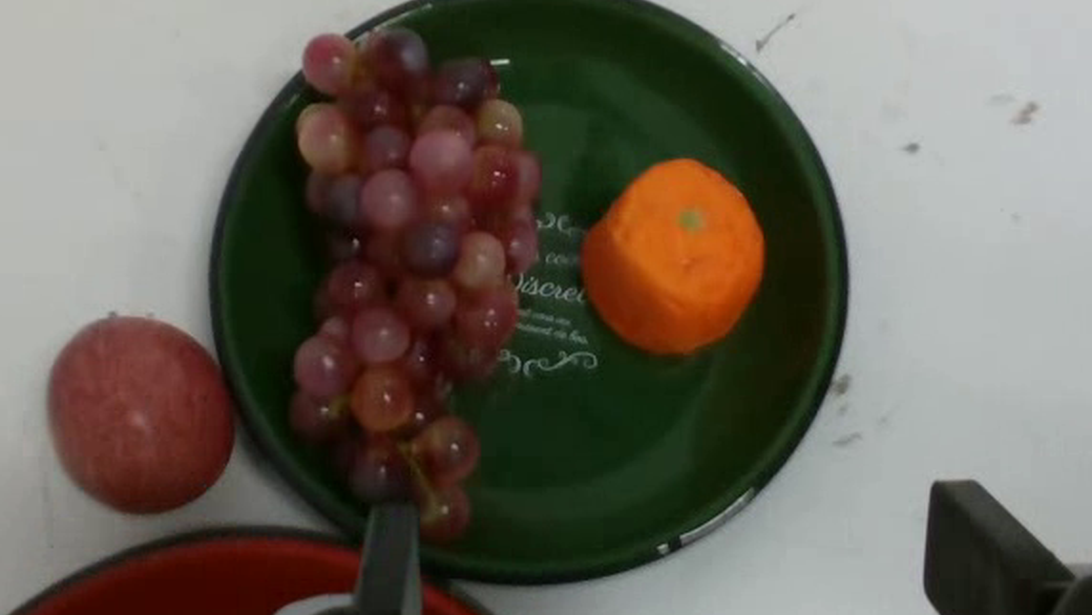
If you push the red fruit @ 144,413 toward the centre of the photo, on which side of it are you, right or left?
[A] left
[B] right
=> A
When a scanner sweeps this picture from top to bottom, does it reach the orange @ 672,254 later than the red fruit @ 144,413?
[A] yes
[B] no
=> B
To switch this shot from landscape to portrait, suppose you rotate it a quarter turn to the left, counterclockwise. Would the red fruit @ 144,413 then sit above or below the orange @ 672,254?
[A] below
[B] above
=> A
